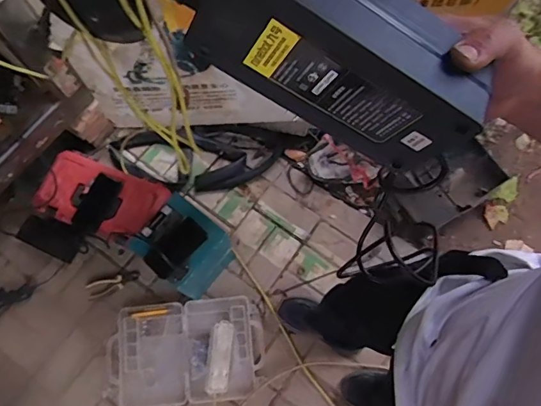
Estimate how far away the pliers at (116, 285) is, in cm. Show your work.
Edge pixels: (85, 289), (140, 273)
Physical size across the view ≈ 16.8 cm
Apparent size = √((140 - 85)² + (289 - 273)²) = 57 px
Focal length ≈ 480 px
Distance = focal length × physical size / apparent size = 480 × 16.8 / 57 = 141.5 cm
